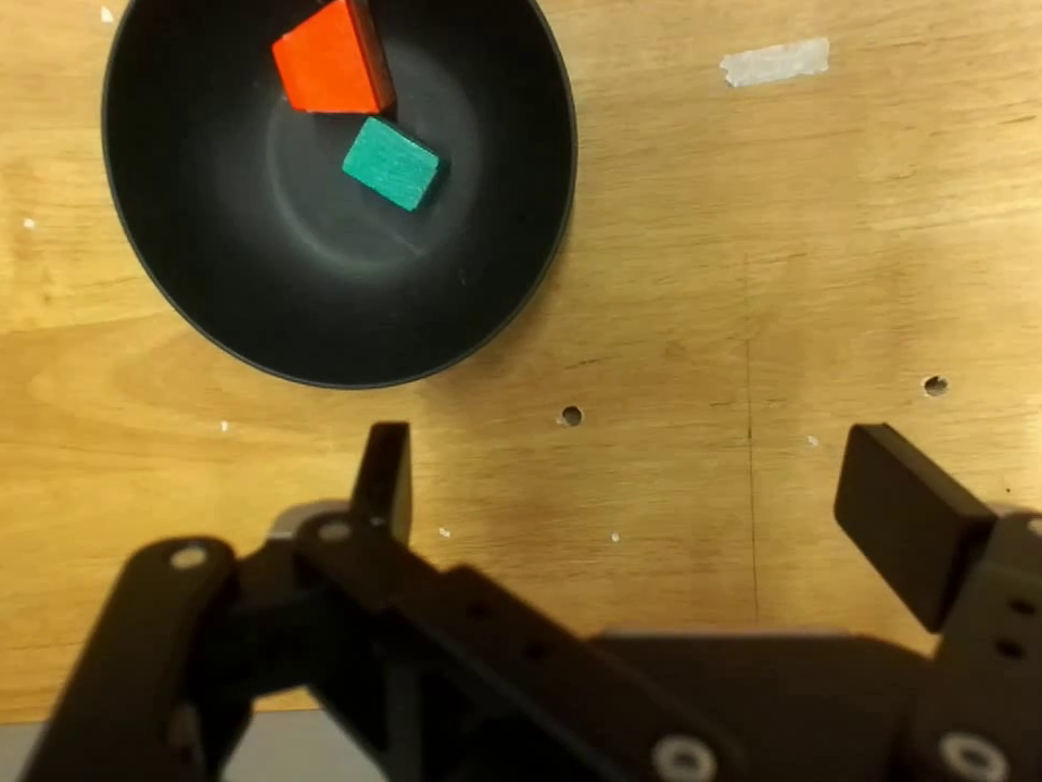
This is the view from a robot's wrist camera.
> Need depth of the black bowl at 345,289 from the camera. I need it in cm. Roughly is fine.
35
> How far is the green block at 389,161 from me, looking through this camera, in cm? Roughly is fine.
31
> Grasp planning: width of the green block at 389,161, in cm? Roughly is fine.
3
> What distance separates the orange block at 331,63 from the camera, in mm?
292
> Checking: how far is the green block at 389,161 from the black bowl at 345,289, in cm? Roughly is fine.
7
